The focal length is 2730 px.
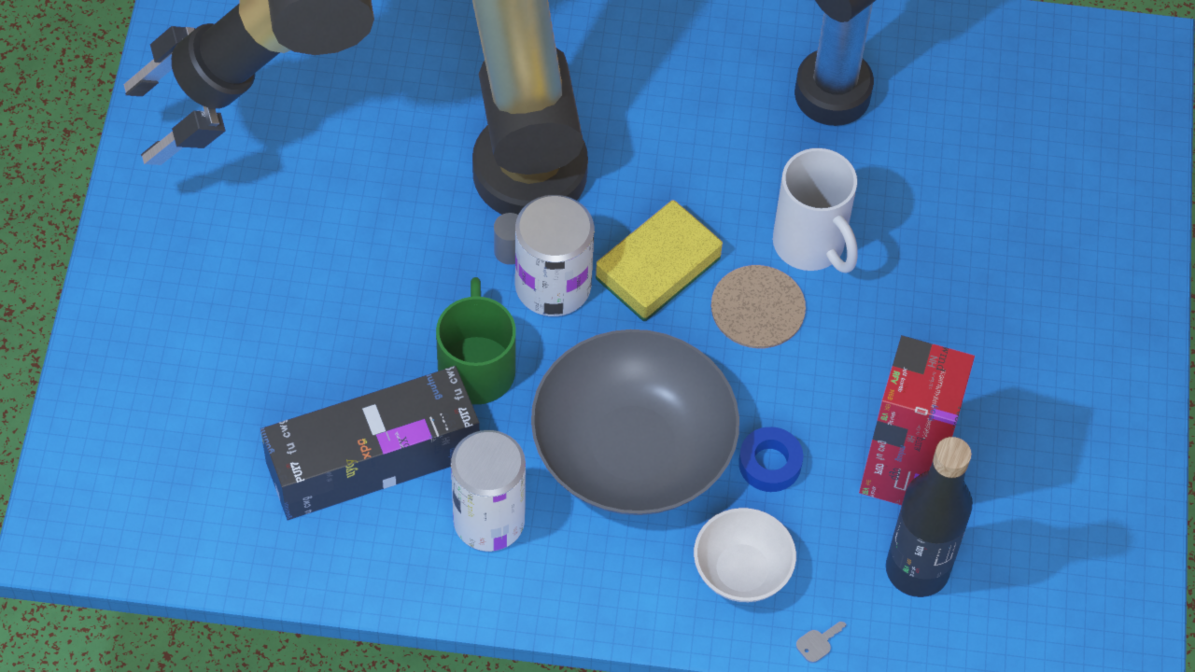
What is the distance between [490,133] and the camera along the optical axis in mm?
2594

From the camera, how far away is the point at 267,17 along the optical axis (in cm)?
234.9

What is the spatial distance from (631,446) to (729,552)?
0.460ft

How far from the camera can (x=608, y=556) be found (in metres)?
2.511

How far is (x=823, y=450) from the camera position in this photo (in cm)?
257.1

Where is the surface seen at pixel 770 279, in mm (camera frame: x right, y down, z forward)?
(169, -55, 2658)

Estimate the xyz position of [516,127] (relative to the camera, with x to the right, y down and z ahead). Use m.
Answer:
(-0.076, -0.196, 2.558)

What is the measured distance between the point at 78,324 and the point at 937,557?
0.848m

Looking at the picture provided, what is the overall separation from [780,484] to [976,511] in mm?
184

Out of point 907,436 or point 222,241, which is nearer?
point 907,436

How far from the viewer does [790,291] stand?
2.652 m

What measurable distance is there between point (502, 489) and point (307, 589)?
219 millimetres

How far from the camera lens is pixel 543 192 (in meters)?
2.664

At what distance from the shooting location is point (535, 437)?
251.3 centimetres

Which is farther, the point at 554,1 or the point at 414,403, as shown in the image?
the point at 554,1

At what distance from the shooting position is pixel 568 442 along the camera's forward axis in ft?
8.386

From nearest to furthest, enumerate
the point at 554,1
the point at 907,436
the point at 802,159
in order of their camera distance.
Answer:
1. the point at 907,436
2. the point at 802,159
3. the point at 554,1
